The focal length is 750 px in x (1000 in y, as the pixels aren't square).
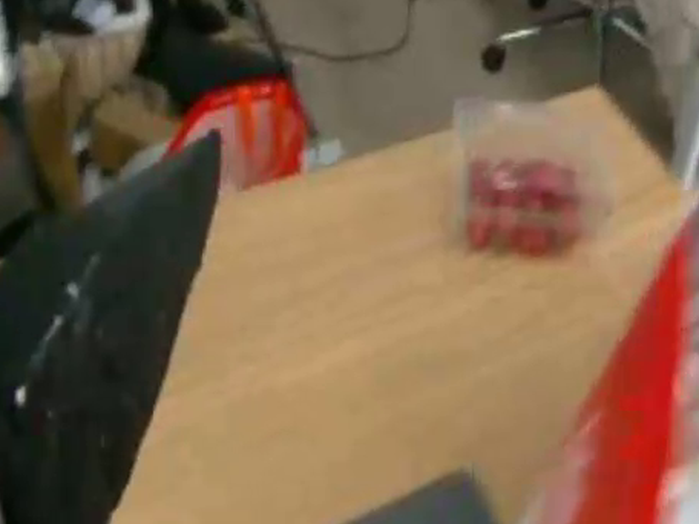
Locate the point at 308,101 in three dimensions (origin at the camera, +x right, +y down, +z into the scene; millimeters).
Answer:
(-115, -352, 2201)

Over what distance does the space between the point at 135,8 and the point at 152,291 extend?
219.2 cm

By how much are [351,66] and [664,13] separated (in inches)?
37.83

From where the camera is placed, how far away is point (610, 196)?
0.64m

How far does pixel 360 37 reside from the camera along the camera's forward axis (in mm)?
2407

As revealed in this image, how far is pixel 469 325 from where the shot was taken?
0.59 metres

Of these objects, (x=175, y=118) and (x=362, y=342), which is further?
(x=175, y=118)

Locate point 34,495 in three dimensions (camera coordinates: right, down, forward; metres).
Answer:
(-0.032, 0.018, 0.084)

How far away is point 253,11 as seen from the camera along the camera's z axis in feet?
7.53

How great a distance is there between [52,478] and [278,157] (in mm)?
1633

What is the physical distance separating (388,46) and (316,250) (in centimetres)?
181.6

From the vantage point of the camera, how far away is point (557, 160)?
0.65 metres

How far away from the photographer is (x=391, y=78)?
89.56 inches

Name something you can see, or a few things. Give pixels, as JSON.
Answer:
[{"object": "takeout bag", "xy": [632, 483]}]

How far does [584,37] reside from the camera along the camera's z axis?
242.0cm

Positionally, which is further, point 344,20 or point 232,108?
point 344,20

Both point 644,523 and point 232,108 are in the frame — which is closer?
point 644,523

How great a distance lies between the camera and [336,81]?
225.8 cm
